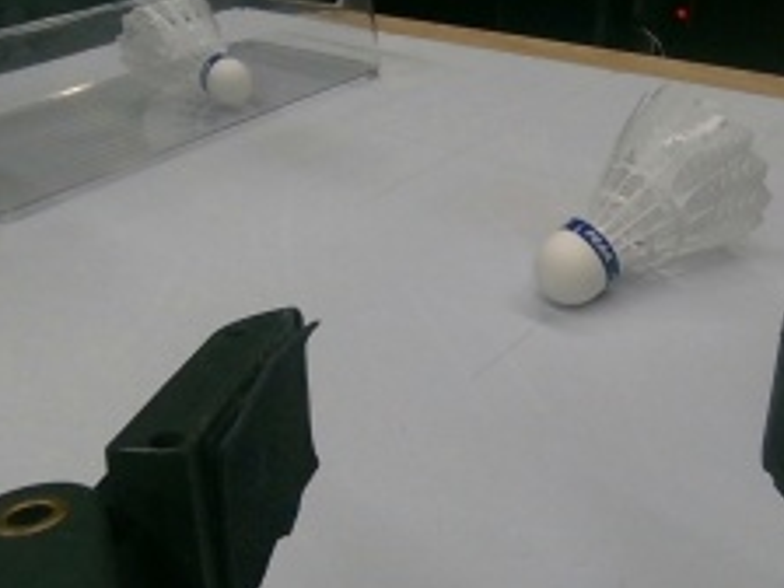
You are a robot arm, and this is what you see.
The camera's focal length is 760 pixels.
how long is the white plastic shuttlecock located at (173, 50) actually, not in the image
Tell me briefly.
Around 0.059 metres long.
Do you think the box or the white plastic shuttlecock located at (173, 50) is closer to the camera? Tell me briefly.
I'd say the box.
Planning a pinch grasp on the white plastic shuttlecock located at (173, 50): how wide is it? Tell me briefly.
Roughly 0.041 metres.
